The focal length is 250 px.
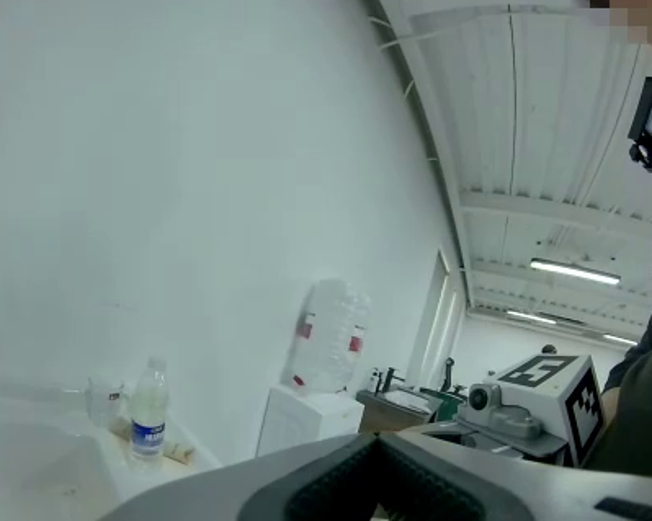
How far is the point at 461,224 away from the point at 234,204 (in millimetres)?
2562

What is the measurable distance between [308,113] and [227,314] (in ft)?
2.590

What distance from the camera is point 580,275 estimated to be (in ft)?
5.851

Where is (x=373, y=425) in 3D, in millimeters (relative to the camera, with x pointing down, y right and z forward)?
(1024, 266, 1291)

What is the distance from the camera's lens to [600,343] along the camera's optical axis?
8.662 ft

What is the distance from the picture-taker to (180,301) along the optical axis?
652 millimetres

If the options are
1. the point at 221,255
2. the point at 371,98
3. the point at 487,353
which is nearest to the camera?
the point at 221,255

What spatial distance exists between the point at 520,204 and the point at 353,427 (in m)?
2.464

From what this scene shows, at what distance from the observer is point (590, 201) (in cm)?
150.9

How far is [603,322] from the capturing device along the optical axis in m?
2.527

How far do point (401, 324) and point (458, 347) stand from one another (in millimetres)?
2985

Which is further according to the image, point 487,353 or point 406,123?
point 487,353

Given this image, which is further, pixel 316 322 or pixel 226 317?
pixel 316 322

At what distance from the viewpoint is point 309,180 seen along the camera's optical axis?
3.259 feet

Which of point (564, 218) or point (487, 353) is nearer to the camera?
point (564, 218)

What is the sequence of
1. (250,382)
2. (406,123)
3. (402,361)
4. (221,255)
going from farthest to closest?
1. (402,361)
2. (406,123)
3. (250,382)
4. (221,255)

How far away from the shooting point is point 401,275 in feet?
5.893

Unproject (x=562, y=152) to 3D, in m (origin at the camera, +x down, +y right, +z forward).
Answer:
(-0.968, 1.764, 1.374)

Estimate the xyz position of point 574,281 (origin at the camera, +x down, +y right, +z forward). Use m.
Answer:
(0.123, 3.472, 2.430)

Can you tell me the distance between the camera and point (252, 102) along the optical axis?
754 mm

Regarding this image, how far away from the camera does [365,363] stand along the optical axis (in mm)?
1481

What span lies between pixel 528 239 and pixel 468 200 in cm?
105.5

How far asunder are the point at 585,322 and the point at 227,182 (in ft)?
17.385
